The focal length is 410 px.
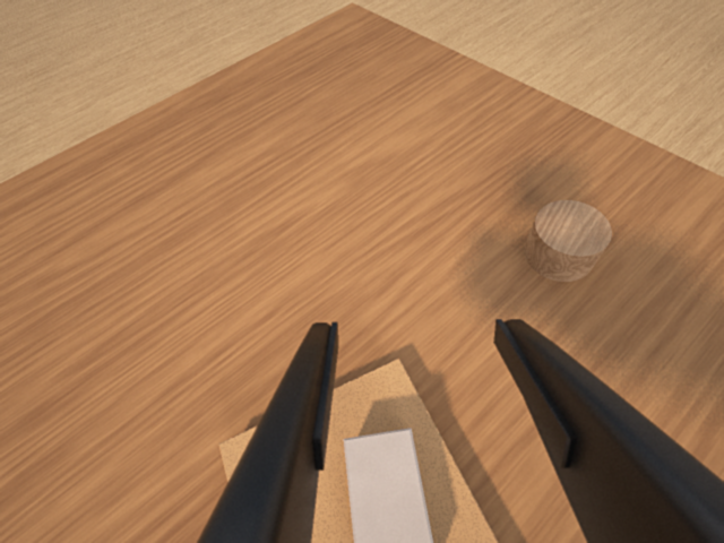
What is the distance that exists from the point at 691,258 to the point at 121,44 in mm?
2753

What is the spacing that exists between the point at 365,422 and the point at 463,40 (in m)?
2.134

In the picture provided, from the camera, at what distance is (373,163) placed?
403mm

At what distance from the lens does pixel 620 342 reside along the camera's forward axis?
0.285m

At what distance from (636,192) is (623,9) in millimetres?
2247

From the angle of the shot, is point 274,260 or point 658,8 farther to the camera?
point 658,8

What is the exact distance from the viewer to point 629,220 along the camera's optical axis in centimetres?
33.9

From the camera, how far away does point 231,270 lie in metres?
0.348

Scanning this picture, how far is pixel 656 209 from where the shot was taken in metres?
0.342

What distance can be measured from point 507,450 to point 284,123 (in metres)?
0.376

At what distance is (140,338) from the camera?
320 mm

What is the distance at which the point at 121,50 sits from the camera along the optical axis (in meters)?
2.203

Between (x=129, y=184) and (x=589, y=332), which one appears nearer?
(x=589, y=332)

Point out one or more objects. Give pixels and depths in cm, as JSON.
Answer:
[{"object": "cylinder", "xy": [567, 240], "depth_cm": 29.3}, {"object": "block", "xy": [386, 489], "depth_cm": 19.4}]

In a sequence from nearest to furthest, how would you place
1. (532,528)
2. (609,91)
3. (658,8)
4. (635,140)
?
(532,528)
(635,140)
(609,91)
(658,8)

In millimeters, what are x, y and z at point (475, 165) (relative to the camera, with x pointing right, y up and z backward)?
(107, 99, -389)

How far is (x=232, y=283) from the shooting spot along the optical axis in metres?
0.341

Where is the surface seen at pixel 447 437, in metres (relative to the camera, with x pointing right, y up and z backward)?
(0.054, -0.105, -0.262)
